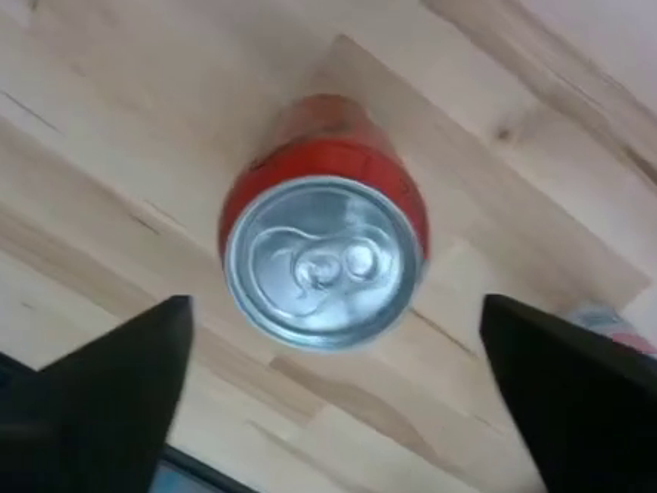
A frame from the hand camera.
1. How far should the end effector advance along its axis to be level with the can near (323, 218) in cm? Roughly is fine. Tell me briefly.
Roughly 3 centimetres.
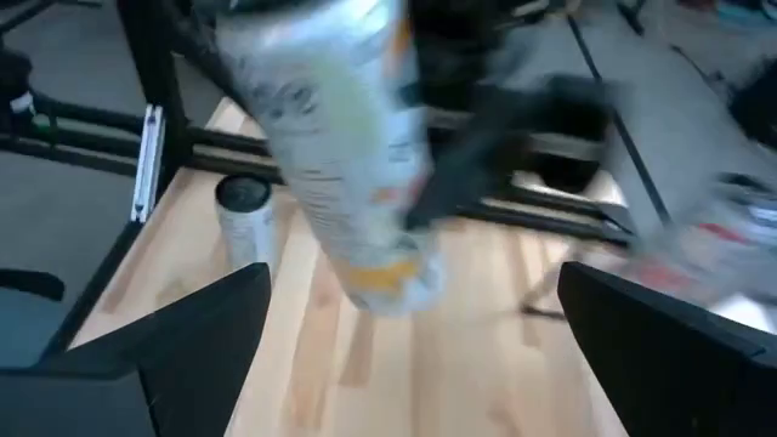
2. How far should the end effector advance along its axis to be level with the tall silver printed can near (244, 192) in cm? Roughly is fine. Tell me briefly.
Roughly 28 centimetres.
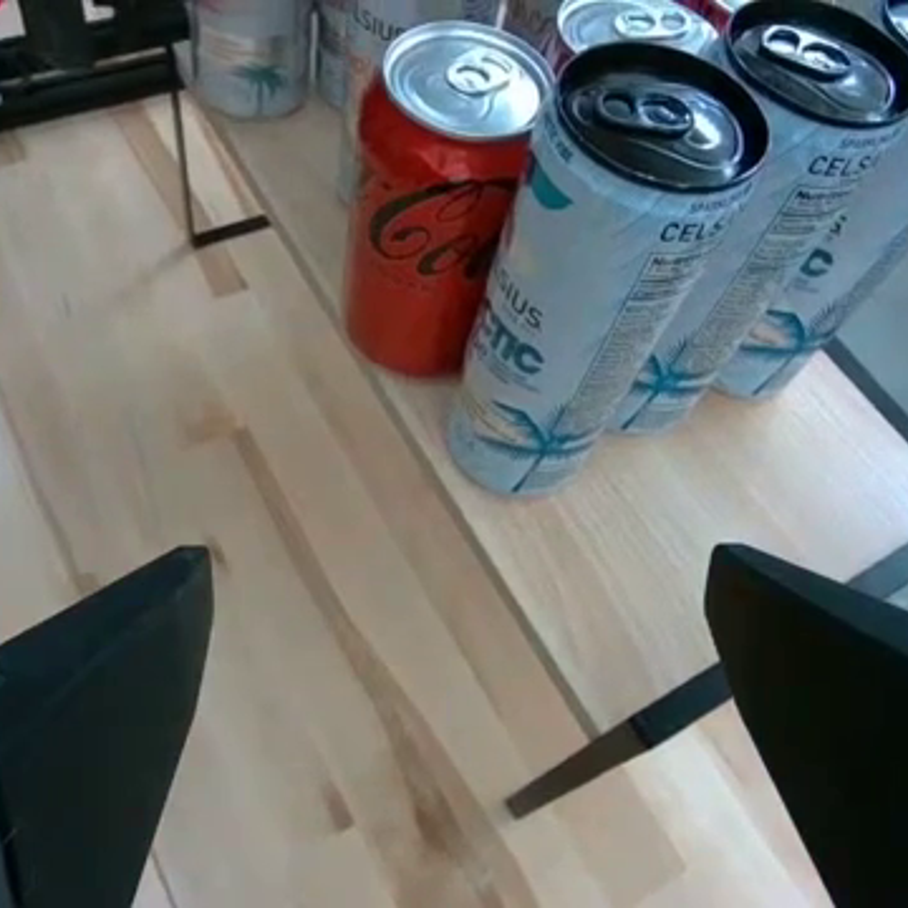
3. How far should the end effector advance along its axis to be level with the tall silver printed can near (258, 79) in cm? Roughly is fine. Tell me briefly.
Roughly 32 centimetres.
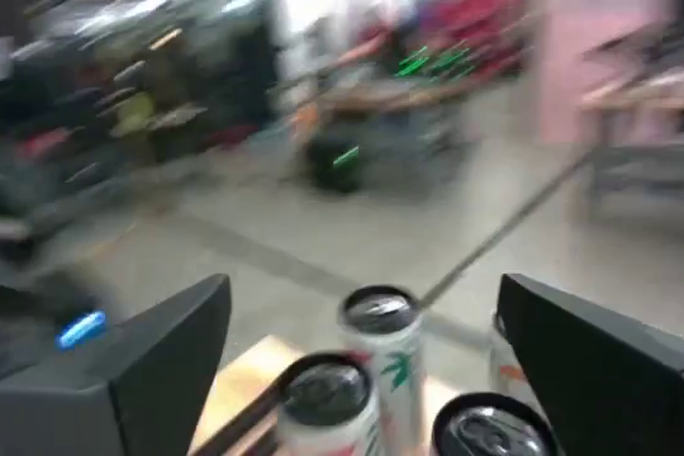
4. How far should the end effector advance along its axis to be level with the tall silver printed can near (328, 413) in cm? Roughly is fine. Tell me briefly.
Roughly 7 centimetres.
